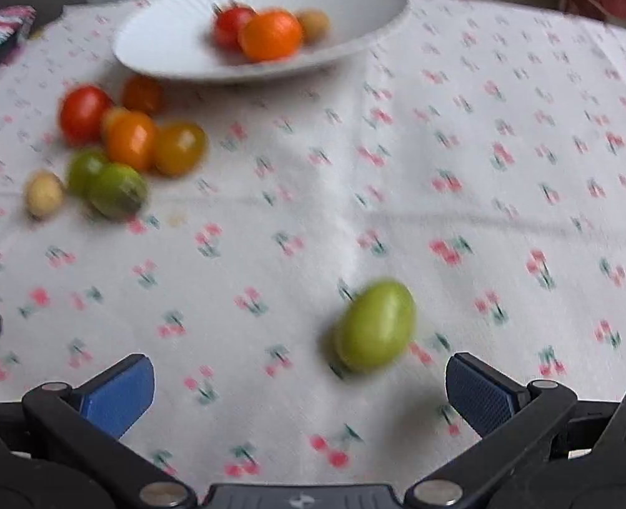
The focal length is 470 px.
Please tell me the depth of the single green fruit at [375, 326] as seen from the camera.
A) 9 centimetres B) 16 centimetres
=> B
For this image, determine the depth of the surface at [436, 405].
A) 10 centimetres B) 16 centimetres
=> B
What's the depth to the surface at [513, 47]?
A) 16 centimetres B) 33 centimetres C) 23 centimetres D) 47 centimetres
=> B
